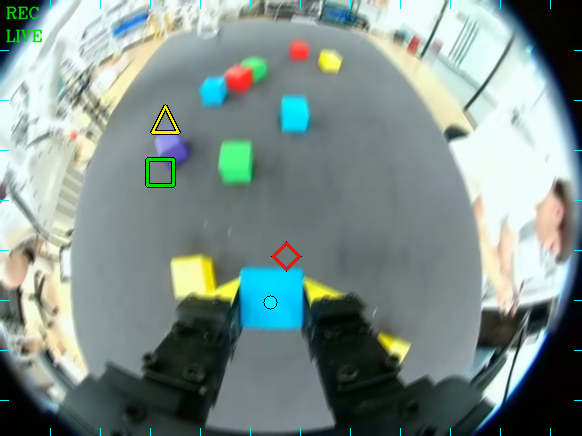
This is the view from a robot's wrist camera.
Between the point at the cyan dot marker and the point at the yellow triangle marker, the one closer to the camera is the point at the cyan dot marker.
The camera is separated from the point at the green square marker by 0.201 m.
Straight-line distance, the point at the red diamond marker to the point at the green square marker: 0.179 m.
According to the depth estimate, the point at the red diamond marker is 0.180 m from the camera.
